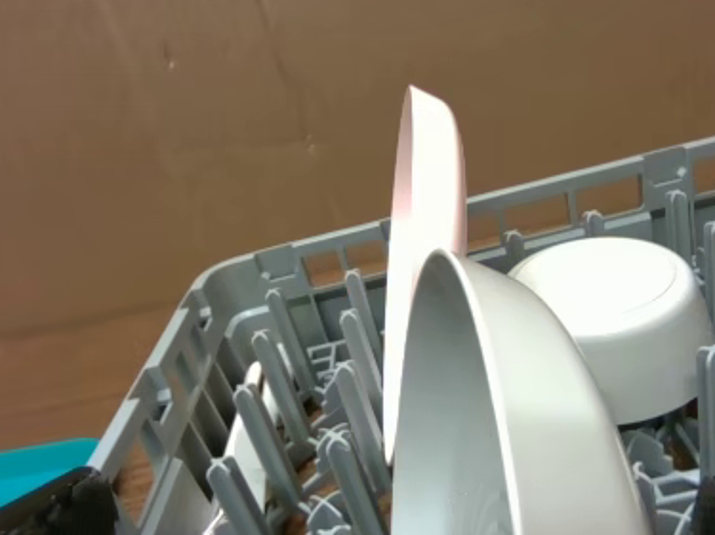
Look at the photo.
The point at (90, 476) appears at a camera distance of 0.093 metres.
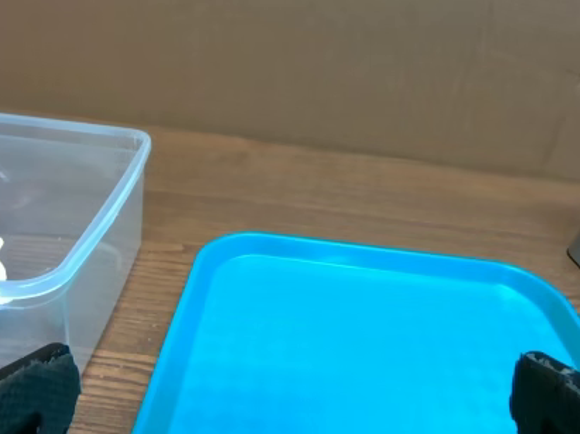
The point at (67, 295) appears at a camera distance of 0.214 metres.
